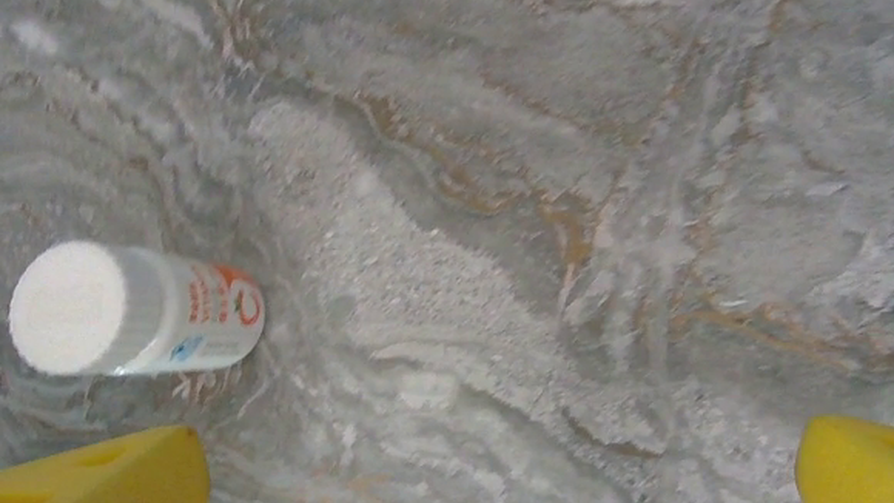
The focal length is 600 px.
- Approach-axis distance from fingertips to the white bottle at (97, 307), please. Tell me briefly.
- Something like 0.084 m.
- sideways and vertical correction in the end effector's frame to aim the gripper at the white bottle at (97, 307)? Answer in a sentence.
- Move the gripper 0.121 m left and 0.028 m down.
